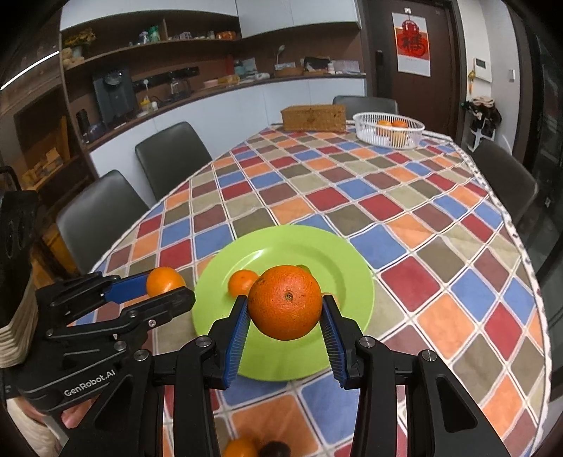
1. Which side edge, right or left, could the whole orange mandarin at pixel 163,280 reach with the shorter sideways trip?
left
2. Viewing this image upside down (turned, not mirrored), which side of the larger orange fruit at pixel 286,297 is the whole orange mandarin at pixel 163,280 on, left or right?
right
3. If someone claimed the woven wicker box at pixel 308,118 is larger than the larger orange fruit at pixel 286,297, would they be in error?
no
4. Would a sleeve tailored to the woven wicker box at pixel 308,118 be too loose on the larger orange fruit at pixel 286,297?
yes
